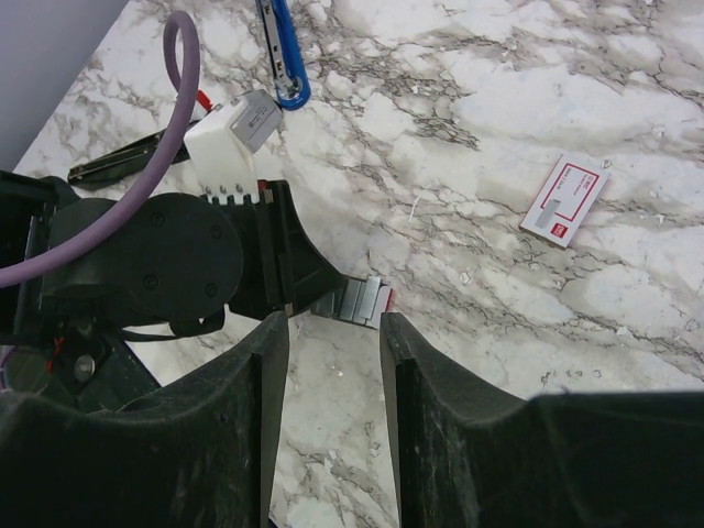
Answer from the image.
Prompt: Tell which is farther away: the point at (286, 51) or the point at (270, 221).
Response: the point at (286, 51)

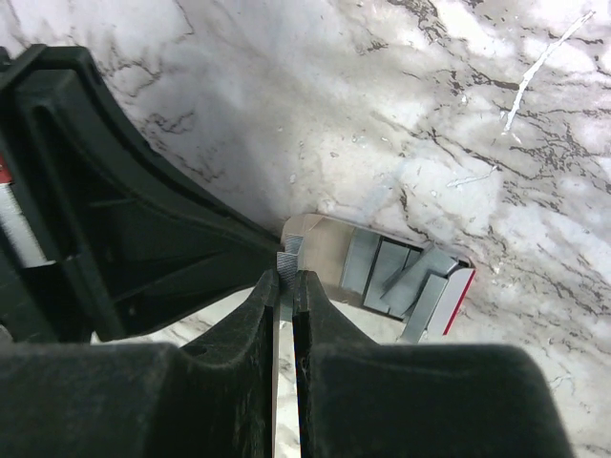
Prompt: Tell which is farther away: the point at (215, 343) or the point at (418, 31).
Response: the point at (418, 31)

